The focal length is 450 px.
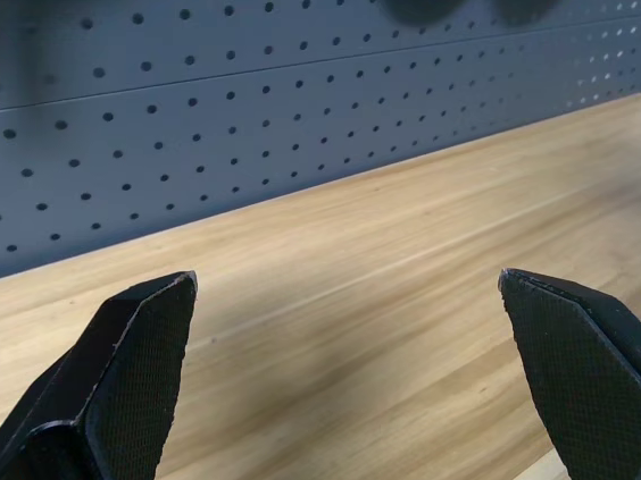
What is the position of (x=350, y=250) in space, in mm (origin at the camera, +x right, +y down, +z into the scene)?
(20, 7, 314)

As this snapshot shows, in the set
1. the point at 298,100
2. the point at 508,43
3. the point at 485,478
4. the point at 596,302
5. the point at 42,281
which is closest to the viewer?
the point at 596,302

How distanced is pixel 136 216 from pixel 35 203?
6.4 centimetres

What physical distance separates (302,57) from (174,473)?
0.25 meters

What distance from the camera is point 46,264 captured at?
27.7 cm

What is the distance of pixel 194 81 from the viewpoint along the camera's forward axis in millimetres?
268

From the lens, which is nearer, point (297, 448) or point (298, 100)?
point (297, 448)

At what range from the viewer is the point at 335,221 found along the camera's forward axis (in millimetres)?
333

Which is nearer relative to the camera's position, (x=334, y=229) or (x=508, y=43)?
(x=334, y=229)

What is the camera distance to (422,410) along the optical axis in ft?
0.76

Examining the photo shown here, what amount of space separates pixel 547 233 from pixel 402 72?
16.7 cm

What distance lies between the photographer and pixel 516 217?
0.36 m

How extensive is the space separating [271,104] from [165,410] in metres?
0.26

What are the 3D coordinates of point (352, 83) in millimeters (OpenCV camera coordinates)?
(23, -117, 334)

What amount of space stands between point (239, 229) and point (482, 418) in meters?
0.19

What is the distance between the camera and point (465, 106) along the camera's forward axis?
41.7cm

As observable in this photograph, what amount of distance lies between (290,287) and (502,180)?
0.22 meters

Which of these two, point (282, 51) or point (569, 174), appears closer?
point (282, 51)

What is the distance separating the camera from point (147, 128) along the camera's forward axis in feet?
0.90

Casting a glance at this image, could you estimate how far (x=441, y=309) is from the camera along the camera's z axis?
0.930ft

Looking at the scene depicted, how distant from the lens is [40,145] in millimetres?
247

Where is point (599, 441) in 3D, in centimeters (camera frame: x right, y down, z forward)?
(4.4, 3.2, 7.1)

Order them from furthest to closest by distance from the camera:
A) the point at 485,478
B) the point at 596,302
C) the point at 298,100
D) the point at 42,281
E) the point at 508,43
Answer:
the point at 508,43, the point at 298,100, the point at 42,281, the point at 485,478, the point at 596,302
